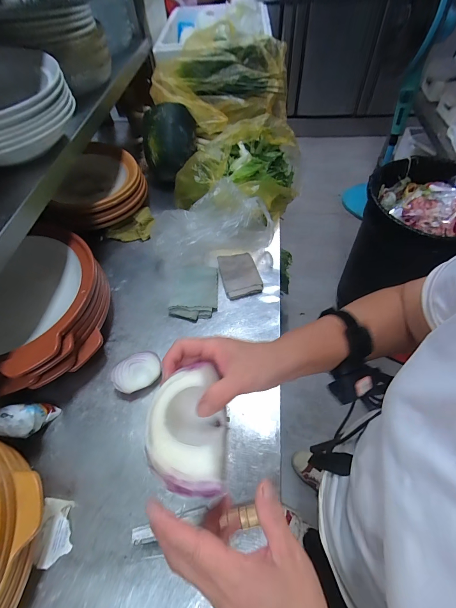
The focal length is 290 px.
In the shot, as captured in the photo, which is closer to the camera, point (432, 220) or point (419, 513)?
point (419, 513)

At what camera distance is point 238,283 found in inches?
30.66

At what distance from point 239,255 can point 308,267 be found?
1.157 m

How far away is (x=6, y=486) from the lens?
44.4cm

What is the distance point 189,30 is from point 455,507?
2.118m

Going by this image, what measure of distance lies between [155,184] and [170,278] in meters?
0.513

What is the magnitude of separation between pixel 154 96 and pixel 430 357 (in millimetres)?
1221

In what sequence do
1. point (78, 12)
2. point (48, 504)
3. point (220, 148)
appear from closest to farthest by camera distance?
point (48, 504) < point (78, 12) < point (220, 148)

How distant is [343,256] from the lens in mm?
1929

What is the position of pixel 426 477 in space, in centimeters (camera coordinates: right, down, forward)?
(15.4, 13.4, 22.3)

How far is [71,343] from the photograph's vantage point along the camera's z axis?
1.964ft

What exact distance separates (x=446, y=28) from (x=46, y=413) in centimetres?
224.4

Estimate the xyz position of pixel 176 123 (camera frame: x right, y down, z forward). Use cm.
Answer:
(-17.0, -59.5, 95.3)

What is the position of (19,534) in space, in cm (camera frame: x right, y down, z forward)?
(-30.6, 33.8, 42.4)

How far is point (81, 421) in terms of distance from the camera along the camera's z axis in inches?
24.63

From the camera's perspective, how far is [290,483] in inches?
48.21

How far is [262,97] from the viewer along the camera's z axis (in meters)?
1.035

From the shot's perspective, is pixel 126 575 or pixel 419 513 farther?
pixel 126 575

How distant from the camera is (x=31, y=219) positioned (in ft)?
2.397

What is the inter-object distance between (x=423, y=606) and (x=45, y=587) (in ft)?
1.865

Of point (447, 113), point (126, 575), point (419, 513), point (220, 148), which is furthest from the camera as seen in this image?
point (447, 113)

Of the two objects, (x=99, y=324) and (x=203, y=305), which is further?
(x=203, y=305)

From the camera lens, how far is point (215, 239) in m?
0.703
